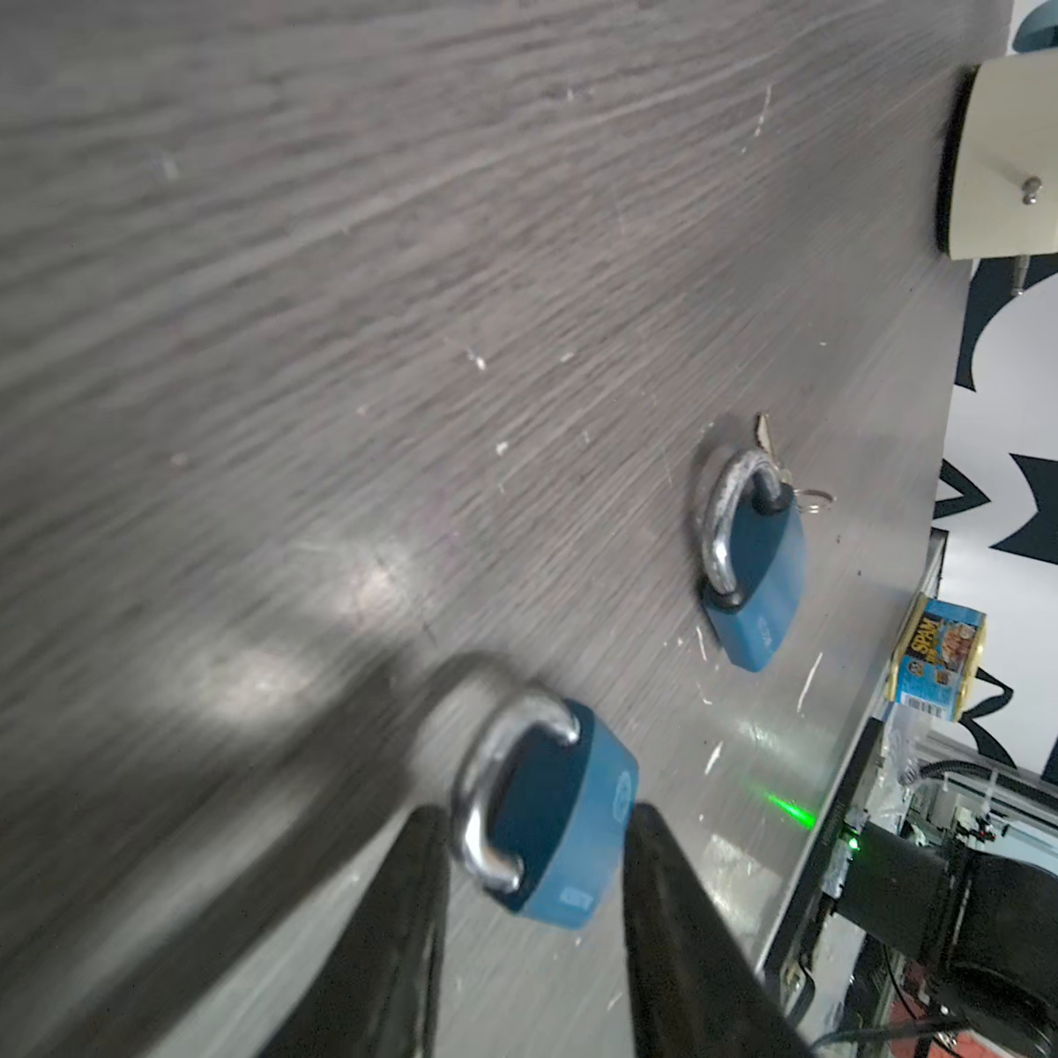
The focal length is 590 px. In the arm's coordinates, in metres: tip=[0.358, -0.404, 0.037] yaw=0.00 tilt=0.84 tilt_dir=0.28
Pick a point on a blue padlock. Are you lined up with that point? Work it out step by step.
Blue padlock: pixel (547, 780)
Where the gripper would land if lowered vertically: (441, 784)
Offset right in the image ~ 0.019 m
Offset up in the image ~ -0.006 m
Image right, in the arm's axes = (cos(yaw), sin(yaw)) = (cos(0.00), sin(0.00)) = (1.000, 0.000)
Image up, in the arm's axes = (-sin(yaw), cos(yaw)) = (0.000, 1.000)
Move = offset right * image right + offset up * image up = 0.019 * (1.000, 0.000) + (-0.006) * (0.000, 1.000) = (0.019, -0.006) m
Target = tip + move = (0.358, -0.404) + (0.019, -0.006) = (0.377, -0.410) m
Length of the move = sqrt(0.019**2 + (-0.006)**2) = 0.01992 m
Lined up (within 0.02 m)? 0.01992 < 0.02, so yes
